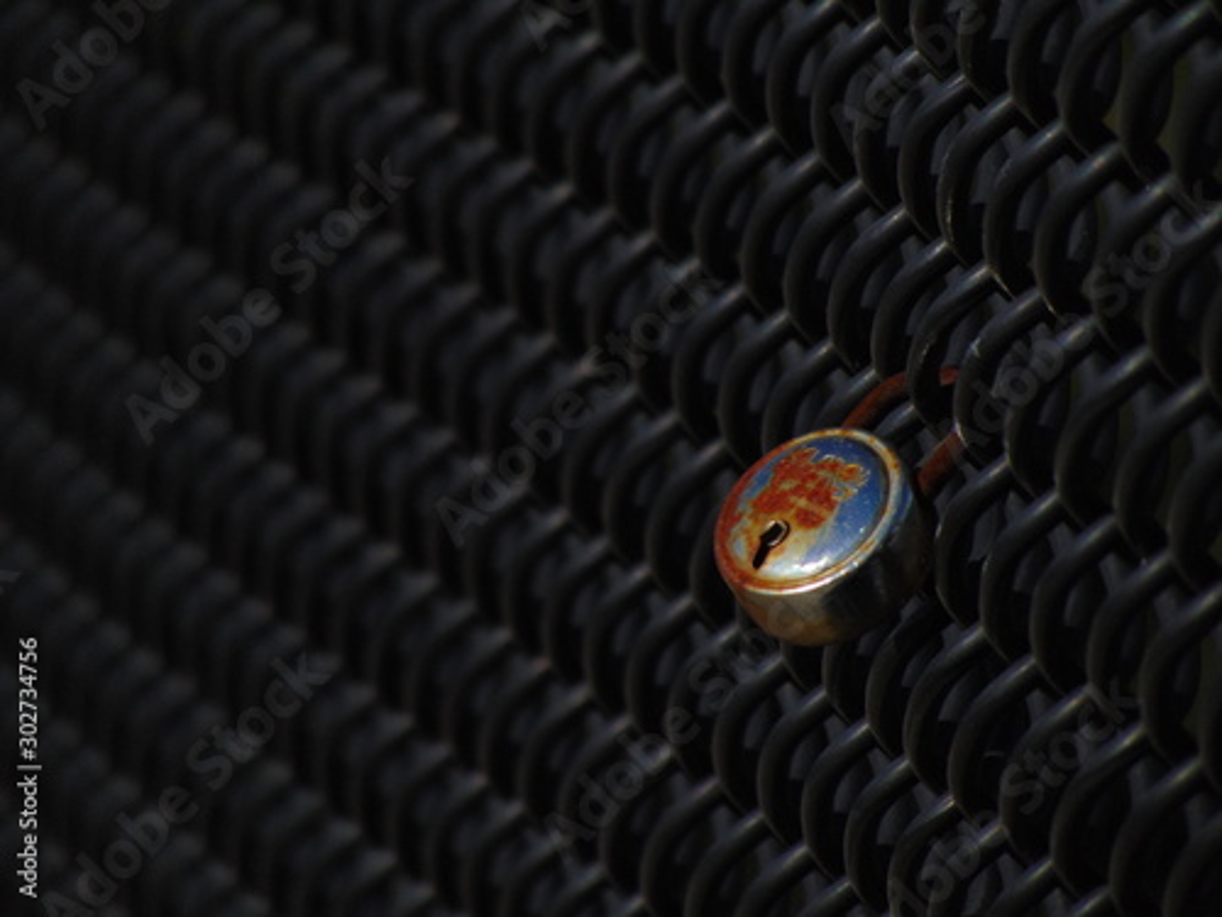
Query: Can the hand, opened 5 cm, get around the padlock near x=832, y=529?
Result: Yep.
Query: Let me know the depth of the padlock near x=832, y=529.
Result: I'd say 43.6 cm.
Query: I need the length of the padlock near x=832, y=529.
Result: Roughly 4.3 cm.
